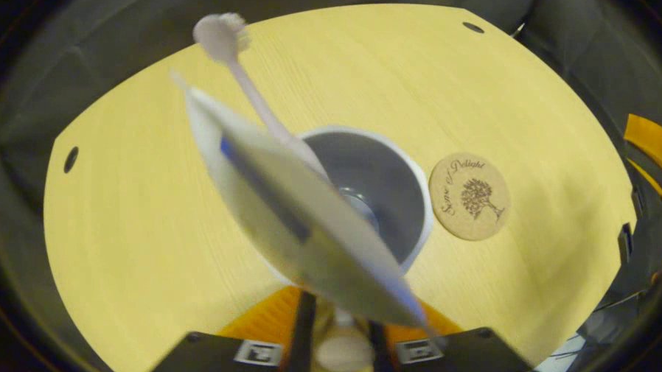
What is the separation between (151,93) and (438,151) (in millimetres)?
483

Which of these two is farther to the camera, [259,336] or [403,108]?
[403,108]

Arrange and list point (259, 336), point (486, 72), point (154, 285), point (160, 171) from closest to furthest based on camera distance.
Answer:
1. point (259, 336)
2. point (154, 285)
3. point (160, 171)
4. point (486, 72)

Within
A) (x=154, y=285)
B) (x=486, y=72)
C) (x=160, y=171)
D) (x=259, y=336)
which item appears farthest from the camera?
(x=486, y=72)

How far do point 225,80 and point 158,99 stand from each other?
0.135 m

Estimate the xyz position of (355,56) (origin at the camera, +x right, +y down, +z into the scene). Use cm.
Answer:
(3.6, -22.7, 30.8)

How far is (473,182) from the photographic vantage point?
22.5 centimetres

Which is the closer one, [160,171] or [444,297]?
[444,297]

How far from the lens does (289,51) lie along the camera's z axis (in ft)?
1.060

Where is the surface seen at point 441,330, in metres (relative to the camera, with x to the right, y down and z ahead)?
(0.048, 0.074, 0.077)

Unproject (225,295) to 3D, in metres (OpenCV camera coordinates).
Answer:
(-0.099, 0.116, 0.180)

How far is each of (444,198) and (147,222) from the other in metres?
0.328

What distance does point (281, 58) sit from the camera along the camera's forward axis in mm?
315

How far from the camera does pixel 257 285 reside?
0.186 m

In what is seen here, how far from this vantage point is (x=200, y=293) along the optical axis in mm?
179

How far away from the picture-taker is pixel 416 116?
260 millimetres

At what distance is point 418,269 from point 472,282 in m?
0.066

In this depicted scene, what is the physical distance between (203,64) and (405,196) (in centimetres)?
43.0

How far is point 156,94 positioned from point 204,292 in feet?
1.228

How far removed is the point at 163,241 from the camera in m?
0.197

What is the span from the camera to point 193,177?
0.744 feet

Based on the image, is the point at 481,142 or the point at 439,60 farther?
the point at 439,60

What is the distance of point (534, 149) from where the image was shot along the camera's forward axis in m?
0.240
